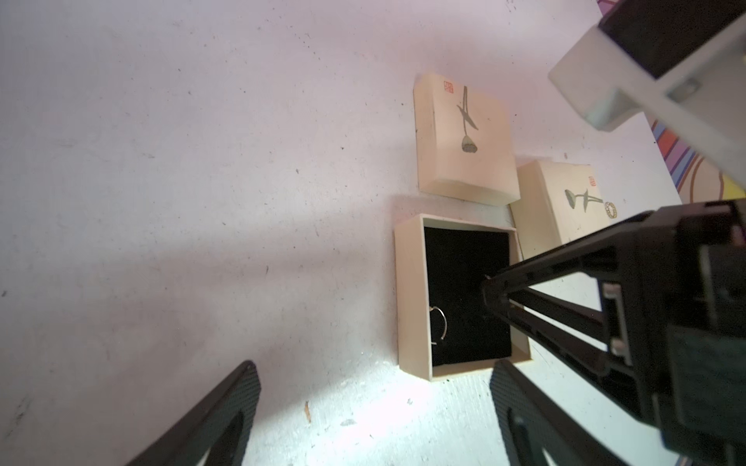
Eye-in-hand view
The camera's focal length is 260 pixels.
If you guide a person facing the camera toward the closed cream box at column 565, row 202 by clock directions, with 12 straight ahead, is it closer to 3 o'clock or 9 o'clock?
9 o'clock
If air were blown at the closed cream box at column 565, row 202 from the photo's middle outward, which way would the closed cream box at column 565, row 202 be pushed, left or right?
right
